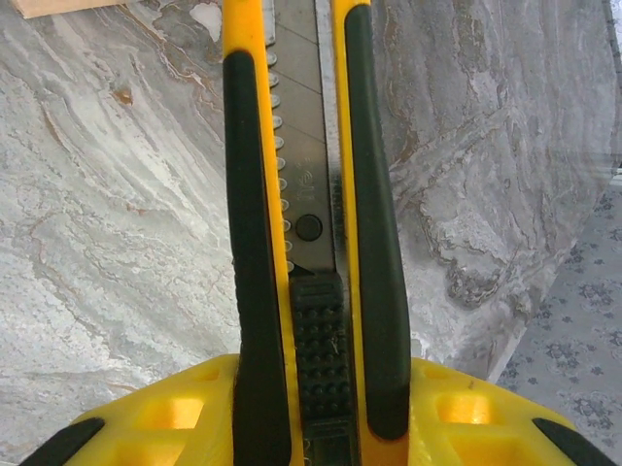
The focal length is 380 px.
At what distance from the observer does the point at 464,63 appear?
365 millimetres

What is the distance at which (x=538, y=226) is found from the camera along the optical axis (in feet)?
1.694

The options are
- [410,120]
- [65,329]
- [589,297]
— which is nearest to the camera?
[65,329]

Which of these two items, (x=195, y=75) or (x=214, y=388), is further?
(x=195, y=75)

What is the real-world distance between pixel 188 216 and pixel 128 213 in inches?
1.45

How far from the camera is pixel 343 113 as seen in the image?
0.075 metres

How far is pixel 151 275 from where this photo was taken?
25.1cm

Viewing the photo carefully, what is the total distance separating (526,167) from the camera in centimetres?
46.7

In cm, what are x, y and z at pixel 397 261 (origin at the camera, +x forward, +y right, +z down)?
(7.5, 1.7, 0.6)

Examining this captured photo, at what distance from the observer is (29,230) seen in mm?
210

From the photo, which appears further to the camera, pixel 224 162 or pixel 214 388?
pixel 224 162

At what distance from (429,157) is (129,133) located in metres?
0.265

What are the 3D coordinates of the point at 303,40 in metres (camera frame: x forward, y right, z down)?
(0.081, -0.002, -0.041)

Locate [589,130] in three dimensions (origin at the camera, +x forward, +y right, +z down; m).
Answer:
(0.534, 0.394, -0.146)

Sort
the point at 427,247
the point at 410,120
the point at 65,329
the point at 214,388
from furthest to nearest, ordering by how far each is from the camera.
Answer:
the point at 427,247 > the point at 410,120 > the point at 65,329 > the point at 214,388

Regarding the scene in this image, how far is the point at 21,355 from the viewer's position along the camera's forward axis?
0.221m

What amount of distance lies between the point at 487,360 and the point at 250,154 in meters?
0.551

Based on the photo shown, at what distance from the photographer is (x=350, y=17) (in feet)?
0.242

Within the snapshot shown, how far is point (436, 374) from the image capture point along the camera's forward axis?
0.253 feet

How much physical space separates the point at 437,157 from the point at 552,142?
0.222m

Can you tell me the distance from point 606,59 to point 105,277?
659mm

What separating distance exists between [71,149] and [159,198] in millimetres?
55

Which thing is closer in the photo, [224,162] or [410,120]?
[224,162]
